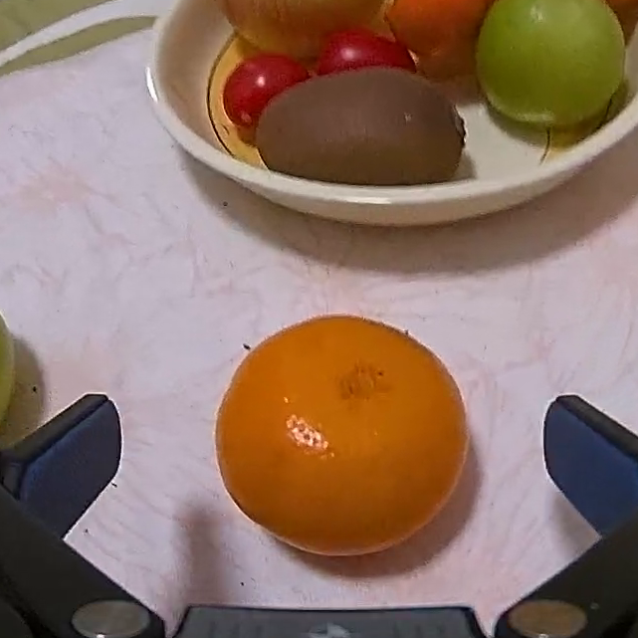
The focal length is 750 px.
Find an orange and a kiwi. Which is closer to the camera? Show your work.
Orange: at (340, 423), depth ~ 15.6 cm
Kiwi: at (378, 126), depth ~ 22.1 cm
Comparison: 15.6 < 22.1
Closer to the camera: orange
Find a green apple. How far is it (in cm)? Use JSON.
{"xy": [550, 46], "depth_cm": 23.0}
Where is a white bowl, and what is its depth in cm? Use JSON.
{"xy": [196, 23], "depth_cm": 30.2}
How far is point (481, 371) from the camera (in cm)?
20.6
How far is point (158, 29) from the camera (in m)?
0.28
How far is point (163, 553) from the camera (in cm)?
18.1
